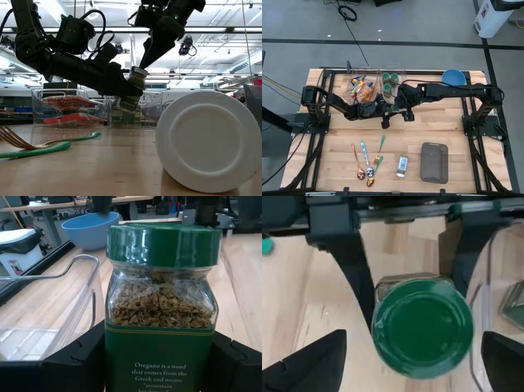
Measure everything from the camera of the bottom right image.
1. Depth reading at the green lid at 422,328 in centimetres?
11.8
